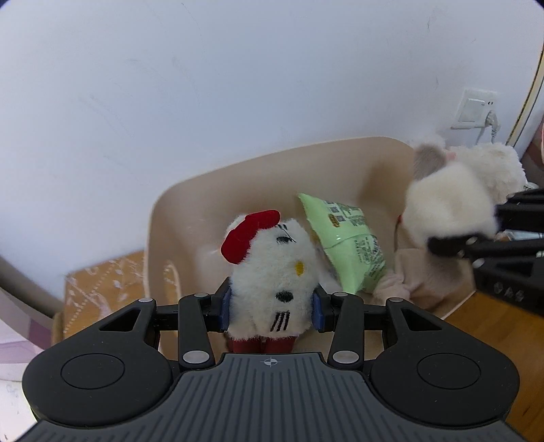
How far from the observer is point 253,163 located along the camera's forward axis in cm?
26.1

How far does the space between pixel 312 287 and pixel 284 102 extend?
18.6 centimetres

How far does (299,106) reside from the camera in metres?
0.236

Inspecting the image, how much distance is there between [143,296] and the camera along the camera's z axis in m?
0.292

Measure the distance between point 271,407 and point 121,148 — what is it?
257mm

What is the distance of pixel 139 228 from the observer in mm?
307

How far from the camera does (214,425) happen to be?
0.038 meters

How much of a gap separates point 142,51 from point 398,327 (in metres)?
0.244

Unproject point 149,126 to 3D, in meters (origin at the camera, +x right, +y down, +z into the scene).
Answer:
(-0.118, -0.098, 0.207)

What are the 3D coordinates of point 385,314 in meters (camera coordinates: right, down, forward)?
(0.045, 0.034, 0.089)

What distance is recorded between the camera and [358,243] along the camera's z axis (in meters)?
0.270

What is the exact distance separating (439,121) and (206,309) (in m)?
0.382

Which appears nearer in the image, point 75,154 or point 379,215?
point 75,154

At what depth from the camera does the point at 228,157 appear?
265 mm

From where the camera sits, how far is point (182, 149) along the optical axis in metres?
0.240

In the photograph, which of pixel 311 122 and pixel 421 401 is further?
pixel 311 122

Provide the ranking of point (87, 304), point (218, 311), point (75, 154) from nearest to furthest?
point (218, 311) < point (75, 154) < point (87, 304)

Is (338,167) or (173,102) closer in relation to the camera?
(173,102)

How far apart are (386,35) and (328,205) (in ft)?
0.689

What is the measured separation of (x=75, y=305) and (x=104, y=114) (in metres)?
0.269

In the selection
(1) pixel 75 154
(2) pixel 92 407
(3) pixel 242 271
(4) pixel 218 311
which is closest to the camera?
(2) pixel 92 407

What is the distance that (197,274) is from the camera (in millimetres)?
305

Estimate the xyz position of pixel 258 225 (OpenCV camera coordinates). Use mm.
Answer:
(-8, -2, 137)
